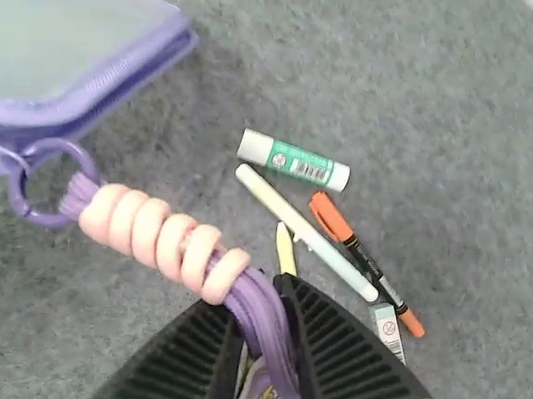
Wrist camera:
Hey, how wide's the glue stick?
approximately 0.020 m
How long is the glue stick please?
approximately 0.084 m
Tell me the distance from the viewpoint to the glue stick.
approximately 0.297 m
